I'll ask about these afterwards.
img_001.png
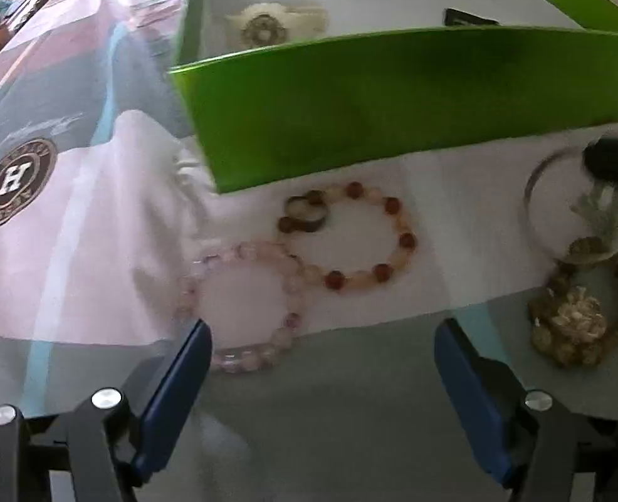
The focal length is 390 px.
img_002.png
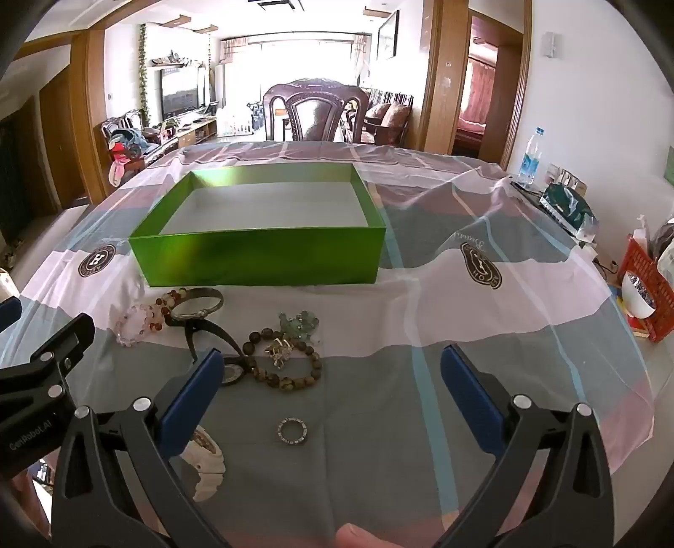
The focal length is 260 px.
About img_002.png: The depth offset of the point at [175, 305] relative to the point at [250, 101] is -426.1 cm.
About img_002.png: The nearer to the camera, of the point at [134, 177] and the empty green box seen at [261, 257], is the empty green box seen at [261, 257].
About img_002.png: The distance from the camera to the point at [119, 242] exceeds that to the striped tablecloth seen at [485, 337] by 9.6 cm.
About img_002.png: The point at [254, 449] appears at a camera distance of 15.4 cm.
